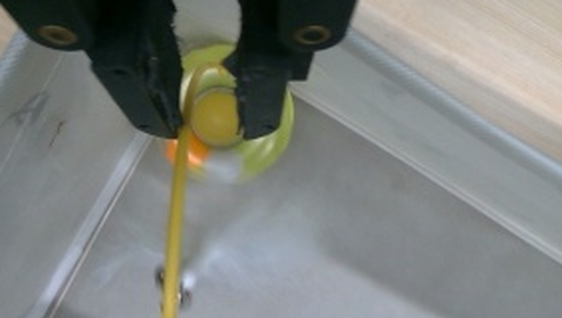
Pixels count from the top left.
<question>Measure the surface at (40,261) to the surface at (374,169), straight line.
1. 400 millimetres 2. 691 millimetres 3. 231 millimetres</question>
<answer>3</answer>
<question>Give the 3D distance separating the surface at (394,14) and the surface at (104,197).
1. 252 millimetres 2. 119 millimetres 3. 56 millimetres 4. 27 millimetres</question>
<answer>1</answer>
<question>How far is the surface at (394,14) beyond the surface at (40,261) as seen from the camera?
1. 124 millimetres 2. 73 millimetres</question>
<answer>2</answer>
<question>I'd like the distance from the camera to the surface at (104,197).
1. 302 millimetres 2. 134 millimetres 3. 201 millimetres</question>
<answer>1</answer>
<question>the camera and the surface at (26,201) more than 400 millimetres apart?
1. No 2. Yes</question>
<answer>1</answer>
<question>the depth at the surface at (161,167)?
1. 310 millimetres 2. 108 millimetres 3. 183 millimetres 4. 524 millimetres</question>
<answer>1</answer>
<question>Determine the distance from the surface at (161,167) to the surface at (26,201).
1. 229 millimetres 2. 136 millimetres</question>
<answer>2</answer>
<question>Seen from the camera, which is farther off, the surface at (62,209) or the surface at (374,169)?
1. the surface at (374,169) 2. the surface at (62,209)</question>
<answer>1</answer>
